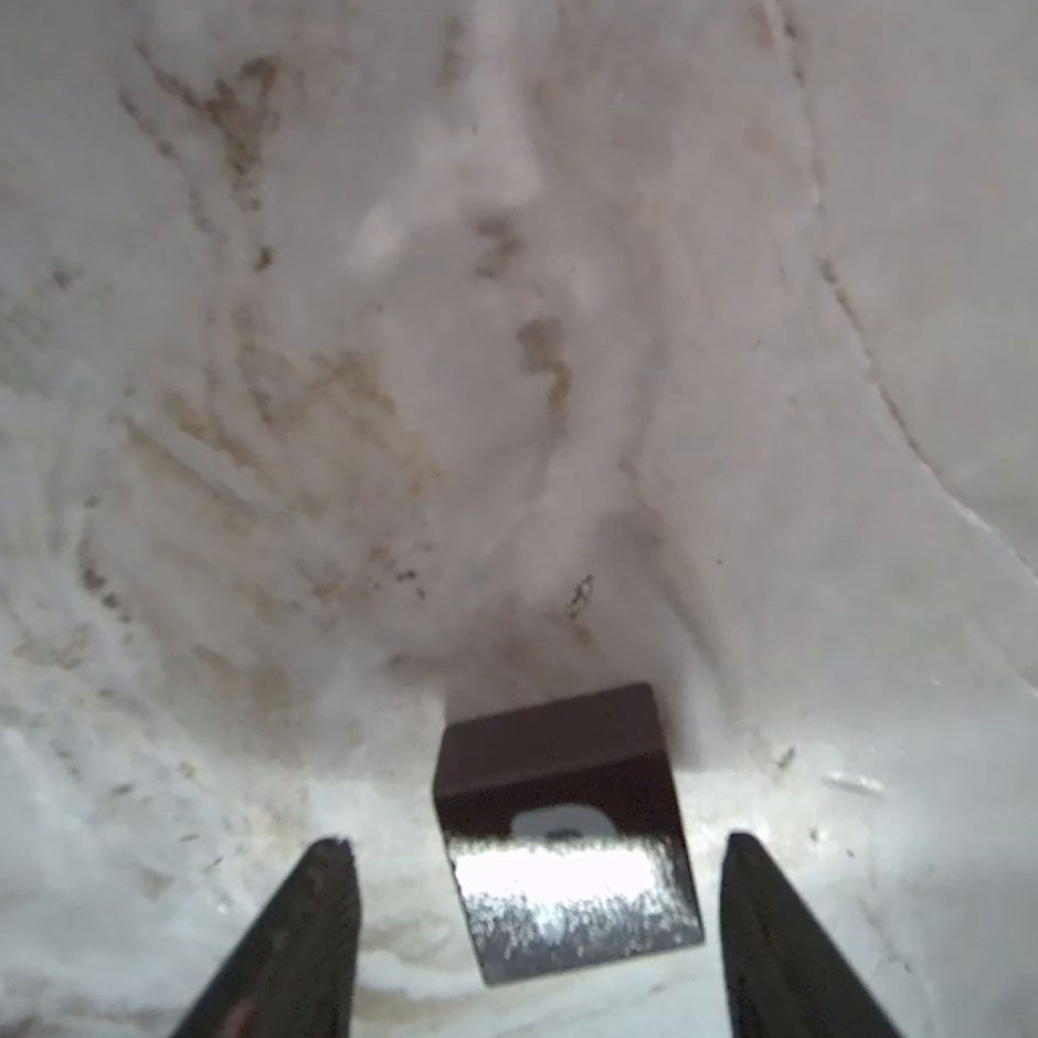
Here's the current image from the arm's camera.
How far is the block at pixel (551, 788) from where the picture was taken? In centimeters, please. Depth: 8.9 cm.
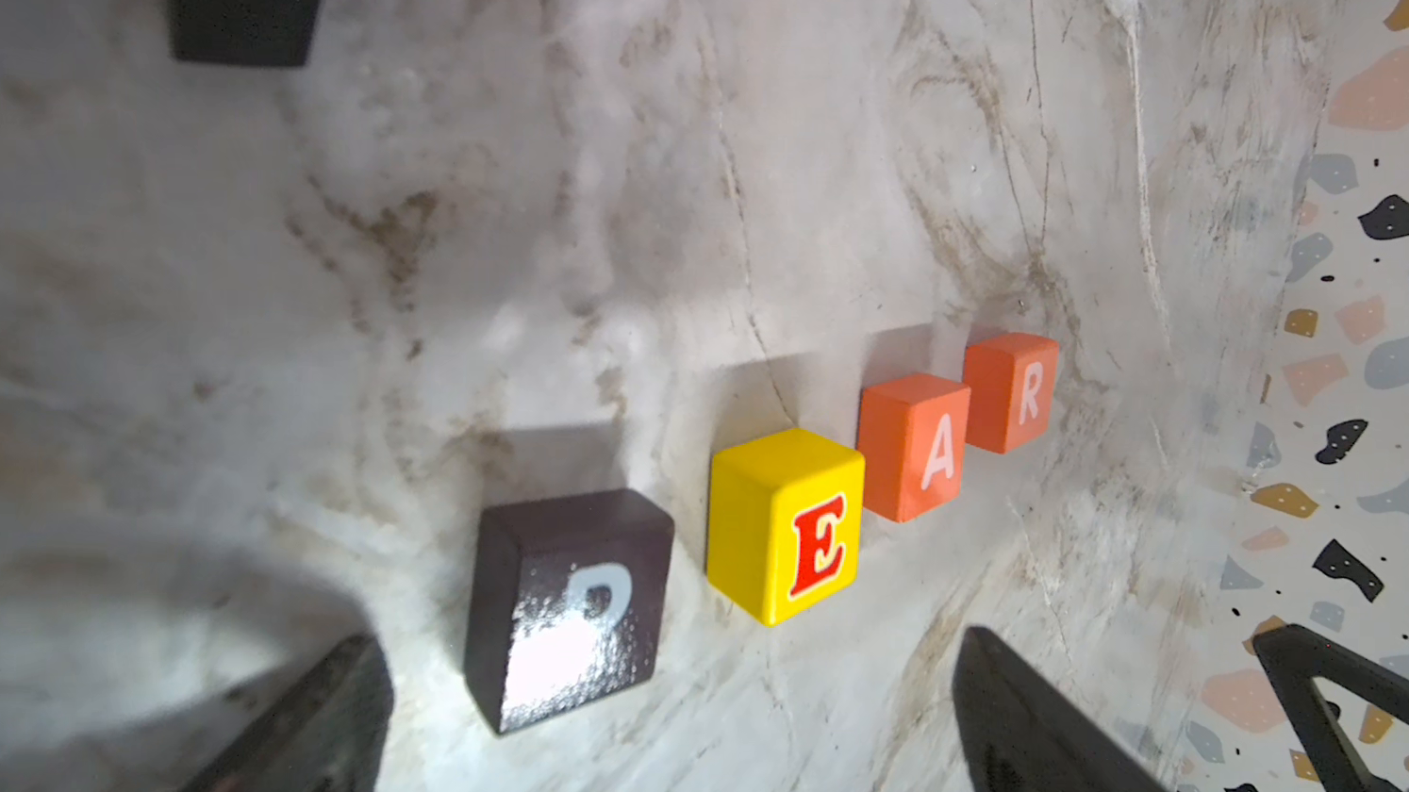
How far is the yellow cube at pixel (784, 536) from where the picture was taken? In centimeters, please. Depth: 12.2 cm.
